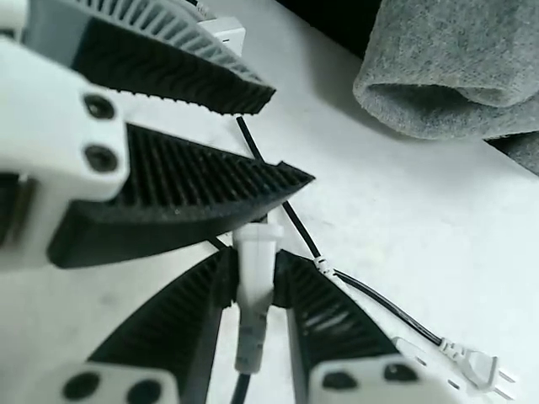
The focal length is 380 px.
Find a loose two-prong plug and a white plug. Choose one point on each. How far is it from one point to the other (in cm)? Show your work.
Loose two-prong plug: at (467, 363), depth ≈ 25.3 cm
White plug: at (254, 277), depth ≈ 12.3 cm
Difference in the image plane ≈ 16.0 cm
Depth difference = 25.3 - 12.3 = 13.0 cm
Total distance = √(difference in the image plane² + depth difference²) = √(16.0² + 13.0²) = 20.6 cm
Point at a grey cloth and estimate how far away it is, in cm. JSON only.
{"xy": [456, 76], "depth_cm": 27.5}
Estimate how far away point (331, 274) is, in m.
0.251
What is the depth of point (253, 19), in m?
0.432
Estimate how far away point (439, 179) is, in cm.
36.4
